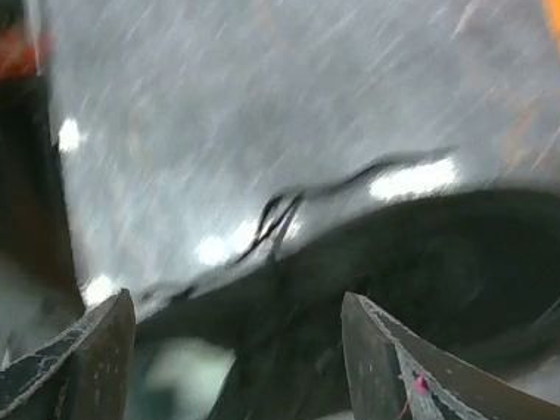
to reach the shoe seen at <504, 274> do the jaws go right?

yes

find the forward offset of the shoe seen at <504, 274> from the fingertips along the gripper's axis
Tell me briefly.

Approx. 5.8 cm.

